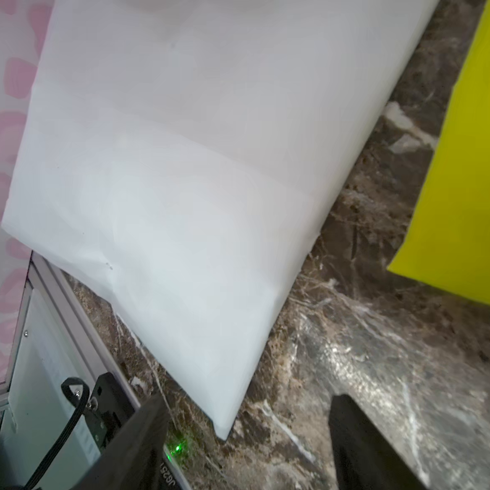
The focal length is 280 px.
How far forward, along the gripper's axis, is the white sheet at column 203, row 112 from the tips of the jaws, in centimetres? 12.3
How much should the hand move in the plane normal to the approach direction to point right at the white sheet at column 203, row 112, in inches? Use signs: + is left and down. [1.0, -3.2]
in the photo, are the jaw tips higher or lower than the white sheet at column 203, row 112 lower
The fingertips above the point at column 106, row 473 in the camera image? yes
